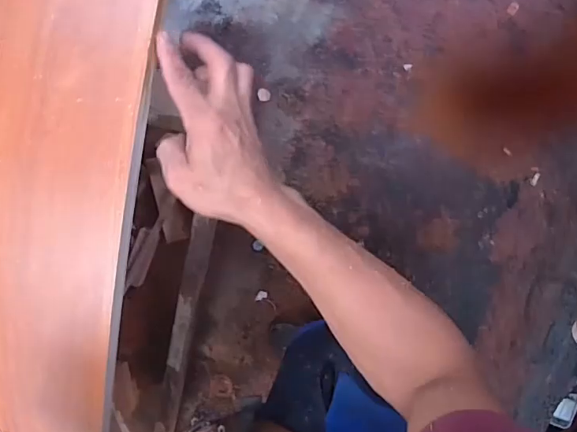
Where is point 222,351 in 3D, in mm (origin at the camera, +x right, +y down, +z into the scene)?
(-190, 406, 1403)

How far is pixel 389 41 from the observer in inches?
46.18

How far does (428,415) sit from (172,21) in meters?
1.282

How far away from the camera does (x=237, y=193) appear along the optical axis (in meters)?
0.371

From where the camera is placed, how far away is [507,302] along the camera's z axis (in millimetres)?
1178

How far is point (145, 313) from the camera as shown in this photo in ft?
4.814

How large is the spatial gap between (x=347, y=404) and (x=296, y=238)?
0.842ft

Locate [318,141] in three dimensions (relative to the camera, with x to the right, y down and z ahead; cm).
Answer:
(8.2, -19.6, 127.9)

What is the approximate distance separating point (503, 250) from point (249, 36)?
88.9 centimetres

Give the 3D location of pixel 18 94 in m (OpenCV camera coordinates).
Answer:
(-0.244, -0.115, 0.387)

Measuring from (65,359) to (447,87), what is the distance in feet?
3.519

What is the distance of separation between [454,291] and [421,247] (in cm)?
14.8

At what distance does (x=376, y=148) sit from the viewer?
4.085 feet

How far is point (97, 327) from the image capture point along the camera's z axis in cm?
40.1

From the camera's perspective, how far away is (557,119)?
43.68 inches

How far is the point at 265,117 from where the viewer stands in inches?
51.27

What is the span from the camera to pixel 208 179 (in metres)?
0.365
